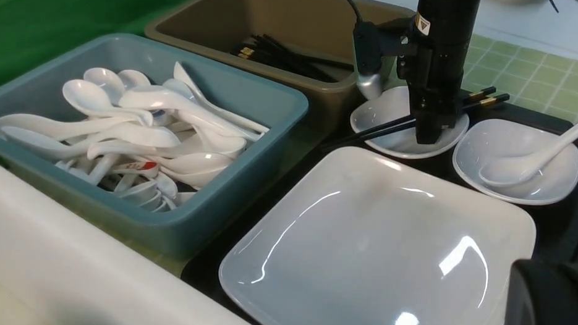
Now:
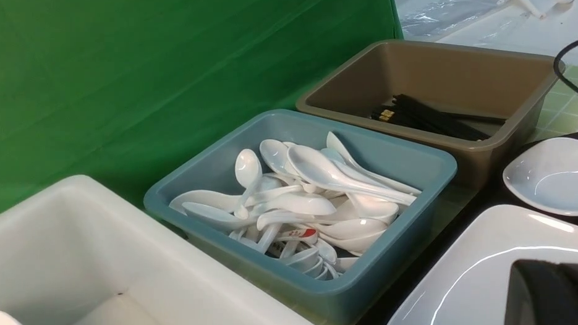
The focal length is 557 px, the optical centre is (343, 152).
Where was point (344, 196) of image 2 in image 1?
[192, 130]
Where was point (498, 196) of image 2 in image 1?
[345, 139]
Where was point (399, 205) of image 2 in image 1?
[246, 141]
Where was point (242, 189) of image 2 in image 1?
[74, 116]
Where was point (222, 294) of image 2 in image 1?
[35, 221]
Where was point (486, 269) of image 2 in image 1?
[329, 206]
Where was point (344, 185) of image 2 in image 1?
[190, 118]
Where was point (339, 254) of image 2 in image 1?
[180, 189]
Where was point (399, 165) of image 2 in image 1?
[250, 102]
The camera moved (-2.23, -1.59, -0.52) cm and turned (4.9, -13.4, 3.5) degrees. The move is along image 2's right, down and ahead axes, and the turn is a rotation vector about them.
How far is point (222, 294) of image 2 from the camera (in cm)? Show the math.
In image 1: (35, 221)
Lens distortion: small
Without the rotation = (35, 221) rotated by (-4.9, 13.4, -3.5) degrees = (191, 275)
Disparity in x = 191 - 222 = -31 px
Pixels from centre = 191 - 343 = -152 px
Depth = (focal length · move right - pixels from centre · move ahead) / disparity = (557 · (-2.23) - (-152) · (-0.52)) / (-31) = (-1242.11 - 79.04) / (-31) = -1321.15 / (-31) = 42.6 cm
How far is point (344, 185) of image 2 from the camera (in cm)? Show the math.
In image 1: (190, 118)
Lens distortion: small
Without the rotation = (190, 118) rotated by (-4.9, 13.4, -3.5) degrees = (324, 171)
Disparity in x = 324 - 344 = -20 px
Pixels from centre = 324 - 343 = -19 px
Depth = (focal length · move right - pixels from centre · move ahead) / disparity = (557 · (-2.23) - (-19) · (-0.52)) / (-20) = (-1242.11 - 9.88) / (-20) = -1251.99 / (-20) = 62.6 cm
